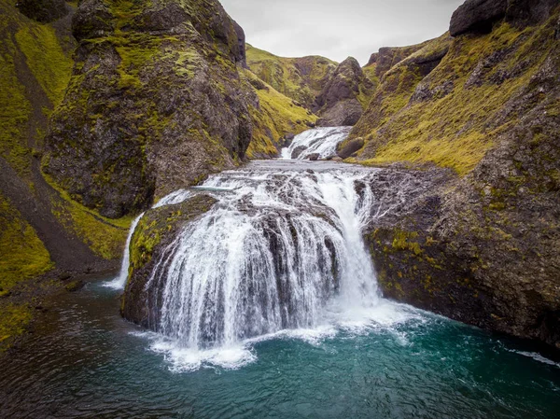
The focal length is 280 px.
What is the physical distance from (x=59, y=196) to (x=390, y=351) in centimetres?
2886

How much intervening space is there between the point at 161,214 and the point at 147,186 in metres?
11.1

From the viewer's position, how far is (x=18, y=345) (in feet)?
39.3

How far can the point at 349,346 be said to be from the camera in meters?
12.4

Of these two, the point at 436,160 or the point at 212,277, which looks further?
the point at 436,160

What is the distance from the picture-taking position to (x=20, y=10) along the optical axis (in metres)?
40.5

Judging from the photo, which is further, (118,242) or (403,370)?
(118,242)

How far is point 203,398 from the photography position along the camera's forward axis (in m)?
9.52

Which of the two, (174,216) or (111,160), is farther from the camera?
(111,160)

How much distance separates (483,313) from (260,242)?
11320 millimetres

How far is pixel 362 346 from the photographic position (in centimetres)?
1241

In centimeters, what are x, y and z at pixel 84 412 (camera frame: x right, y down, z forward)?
(-614, 639, 878)

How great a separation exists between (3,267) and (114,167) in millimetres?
11707

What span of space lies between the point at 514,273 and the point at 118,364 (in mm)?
16784

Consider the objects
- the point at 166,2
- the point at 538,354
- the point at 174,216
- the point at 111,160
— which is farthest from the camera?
the point at 166,2

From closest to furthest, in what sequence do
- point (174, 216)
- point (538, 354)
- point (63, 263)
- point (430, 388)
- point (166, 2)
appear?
point (430, 388), point (538, 354), point (174, 216), point (63, 263), point (166, 2)

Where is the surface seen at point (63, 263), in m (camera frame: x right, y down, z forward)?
(-16.09, 4.03, 20.81)

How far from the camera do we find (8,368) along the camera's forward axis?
34.8 ft

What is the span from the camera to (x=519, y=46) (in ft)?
80.6

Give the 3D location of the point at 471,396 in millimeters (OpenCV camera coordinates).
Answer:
(6665, 6487, 9711)

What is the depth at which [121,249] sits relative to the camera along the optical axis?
2395 centimetres

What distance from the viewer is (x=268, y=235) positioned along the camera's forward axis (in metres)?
15.1

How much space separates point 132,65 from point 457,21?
38.1 m
